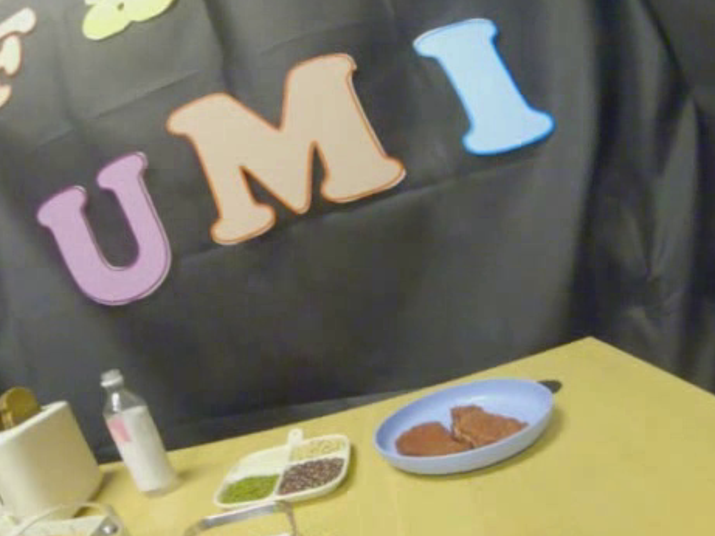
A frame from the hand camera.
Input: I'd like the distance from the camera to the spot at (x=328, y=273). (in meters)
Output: 0.902 meters
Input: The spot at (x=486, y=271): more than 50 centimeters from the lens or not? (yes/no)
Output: yes
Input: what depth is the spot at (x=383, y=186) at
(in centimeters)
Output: 88.4 centimeters
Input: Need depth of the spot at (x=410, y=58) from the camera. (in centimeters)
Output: 87.0 centimeters
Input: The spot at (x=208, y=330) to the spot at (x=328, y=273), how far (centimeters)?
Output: 26.4 centimeters
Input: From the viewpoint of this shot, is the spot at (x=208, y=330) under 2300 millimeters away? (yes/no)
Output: yes
